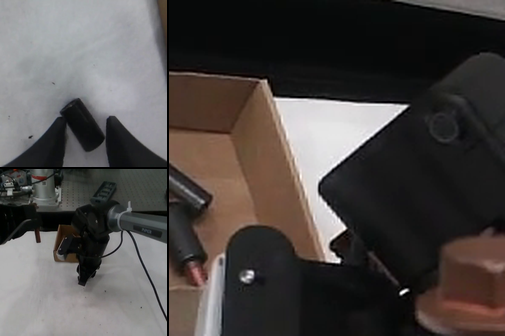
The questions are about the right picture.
What distance is the copper bolt located at (x=494, y=291) from the camera at (mm)? Just the number.
100
What depth would a depth sensor at the camera report for the spot at (x=460, y=262) (mm)? Just the number.
103
how far is the spot at (x=388, y=24) from the copper bolt located at (x=494, y=291) in real life
Give it in mm. Just the number.
580
Hey, which is nearer the camera, the spot at (x=222, y=298) or the spot at (x=295, y=143)?
spot at (x=222, y=298)
Tell me how far it is between the spot at (x=488, y=221) and the spot at (x=269, y=284). Give it in mm. Just the number.
69
How much farther from the viewer is the spot at (x=388, y=24) than the spot at (x=269, y=284) (mm)? Just the number.
406
